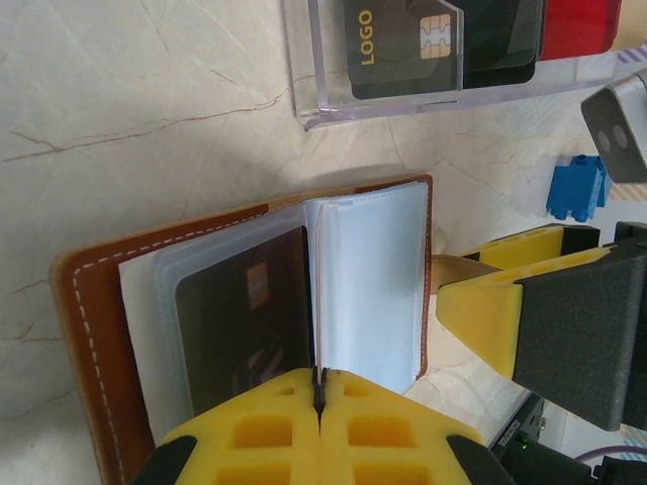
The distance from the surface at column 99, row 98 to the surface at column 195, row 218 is four centimetres.
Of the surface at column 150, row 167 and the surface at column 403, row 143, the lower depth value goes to the surface at column 150, row 167.
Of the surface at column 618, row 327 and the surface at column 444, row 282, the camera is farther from the surface at column 444, row 282.
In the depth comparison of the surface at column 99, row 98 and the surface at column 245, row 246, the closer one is the surface at column 99, row 98.
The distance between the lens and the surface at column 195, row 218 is ten centimetres.
